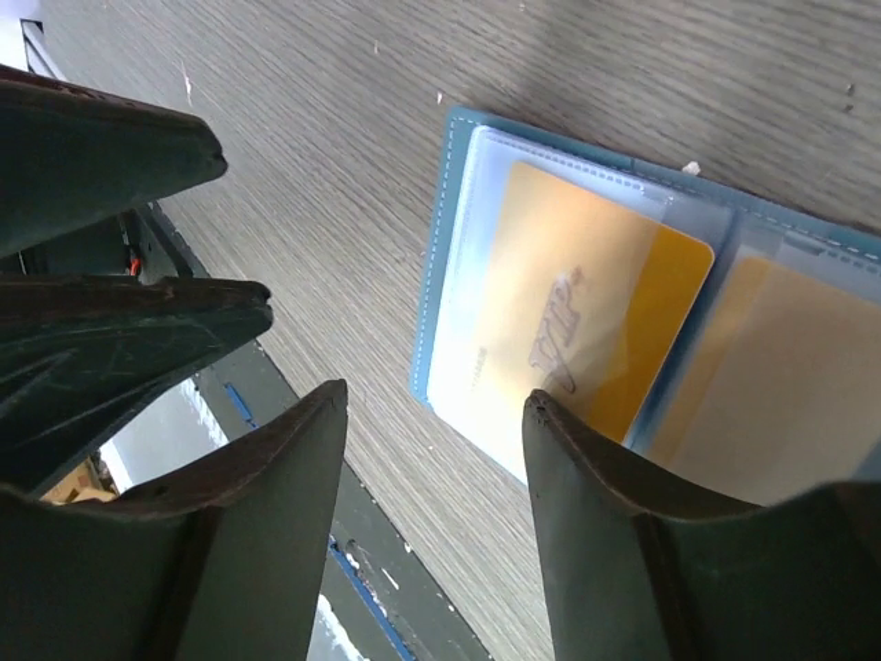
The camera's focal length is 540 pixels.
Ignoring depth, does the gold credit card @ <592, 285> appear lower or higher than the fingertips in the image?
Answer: Higher.
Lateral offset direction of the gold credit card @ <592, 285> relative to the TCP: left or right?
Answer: Right.
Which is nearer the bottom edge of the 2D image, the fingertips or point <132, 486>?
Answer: Point <132, 486>.
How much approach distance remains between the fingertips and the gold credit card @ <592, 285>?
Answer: 0.007 m.
